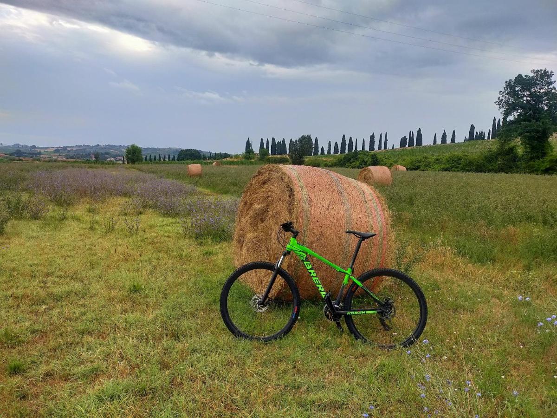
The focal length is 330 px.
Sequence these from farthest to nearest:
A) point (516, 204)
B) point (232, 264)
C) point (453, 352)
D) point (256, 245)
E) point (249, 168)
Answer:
point (249, 168) > point (516, 204) > point (232, 264) > point (256, 245) > point (453, 352)

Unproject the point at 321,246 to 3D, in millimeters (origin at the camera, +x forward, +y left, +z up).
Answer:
(4199, -554, -483)

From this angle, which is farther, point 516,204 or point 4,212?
point 516,204

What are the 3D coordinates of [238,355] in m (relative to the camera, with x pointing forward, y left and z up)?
(3.46, 0.42, -1.54)

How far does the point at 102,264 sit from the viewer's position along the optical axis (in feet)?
20.0

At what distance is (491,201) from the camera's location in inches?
409

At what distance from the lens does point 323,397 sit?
114 inches

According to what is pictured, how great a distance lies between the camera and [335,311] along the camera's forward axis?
3789 mm

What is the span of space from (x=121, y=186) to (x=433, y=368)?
15505mm

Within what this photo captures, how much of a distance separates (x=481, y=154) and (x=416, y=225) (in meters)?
35.0

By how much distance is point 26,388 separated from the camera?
2.94 metres

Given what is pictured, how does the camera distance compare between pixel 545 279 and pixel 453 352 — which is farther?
pixel 545 279

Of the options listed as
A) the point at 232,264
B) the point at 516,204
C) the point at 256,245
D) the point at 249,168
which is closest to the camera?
the point at 256,245

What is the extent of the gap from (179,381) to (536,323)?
430cm

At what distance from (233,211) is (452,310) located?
22.1ft

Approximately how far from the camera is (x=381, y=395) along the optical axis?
9.52 feet

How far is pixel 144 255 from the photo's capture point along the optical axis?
670 cm

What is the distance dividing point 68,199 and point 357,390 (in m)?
12.3

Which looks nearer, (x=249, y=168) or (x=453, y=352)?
(x=453, y=352)

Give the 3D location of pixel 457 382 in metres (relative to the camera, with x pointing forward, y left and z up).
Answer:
(3.00, -1.63, -1.58)

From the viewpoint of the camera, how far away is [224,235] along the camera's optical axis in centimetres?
823

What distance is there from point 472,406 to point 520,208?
8.77 metres

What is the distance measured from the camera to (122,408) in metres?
2.73
